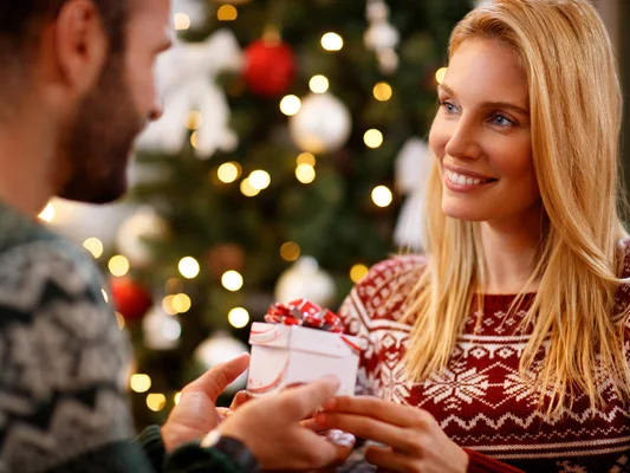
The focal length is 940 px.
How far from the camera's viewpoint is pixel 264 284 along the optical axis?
3969mm

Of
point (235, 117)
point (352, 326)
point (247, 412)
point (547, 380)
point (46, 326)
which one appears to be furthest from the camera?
point (235, 117)

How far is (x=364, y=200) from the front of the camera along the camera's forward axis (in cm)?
383

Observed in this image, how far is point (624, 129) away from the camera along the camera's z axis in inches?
184

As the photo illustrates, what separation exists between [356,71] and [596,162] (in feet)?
6.71

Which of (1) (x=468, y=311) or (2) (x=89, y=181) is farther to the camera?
(1) (x=468, y=311)

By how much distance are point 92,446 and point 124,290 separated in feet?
10.0

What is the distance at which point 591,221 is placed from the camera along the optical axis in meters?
1.83

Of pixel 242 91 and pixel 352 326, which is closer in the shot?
pixel 352 326

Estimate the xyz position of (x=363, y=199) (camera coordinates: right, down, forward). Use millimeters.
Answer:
(198, -152, 3834)

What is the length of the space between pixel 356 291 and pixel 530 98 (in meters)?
0.60

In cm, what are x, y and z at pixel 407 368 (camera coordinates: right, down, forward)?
(18, 26, 187)

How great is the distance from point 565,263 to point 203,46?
2342mm

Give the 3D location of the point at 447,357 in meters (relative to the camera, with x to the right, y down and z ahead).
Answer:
(0.26, 0.24, 1.84)

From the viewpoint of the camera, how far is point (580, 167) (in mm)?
1783

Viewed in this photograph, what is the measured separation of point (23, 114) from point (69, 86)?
6 cm

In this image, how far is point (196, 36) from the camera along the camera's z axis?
3889 millimetres

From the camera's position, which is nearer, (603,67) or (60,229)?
(603,67)

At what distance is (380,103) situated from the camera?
370cm

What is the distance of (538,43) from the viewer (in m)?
1.74

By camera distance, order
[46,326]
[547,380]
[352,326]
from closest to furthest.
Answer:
[46,326] < [547,380] < [352,326]

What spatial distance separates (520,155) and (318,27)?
226 centimetres

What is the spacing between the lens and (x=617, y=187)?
190 centimetres
